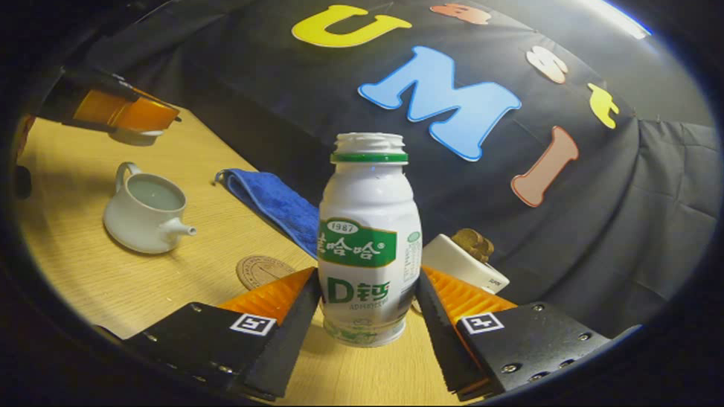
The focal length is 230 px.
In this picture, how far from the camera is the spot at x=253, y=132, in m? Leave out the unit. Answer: 0.520
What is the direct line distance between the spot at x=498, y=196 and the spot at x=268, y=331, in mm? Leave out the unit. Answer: 586
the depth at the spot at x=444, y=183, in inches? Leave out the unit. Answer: 20.0
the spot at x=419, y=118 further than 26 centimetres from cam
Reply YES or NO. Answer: YES
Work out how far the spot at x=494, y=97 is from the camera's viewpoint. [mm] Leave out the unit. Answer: 443
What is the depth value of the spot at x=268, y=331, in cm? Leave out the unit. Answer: 6.5
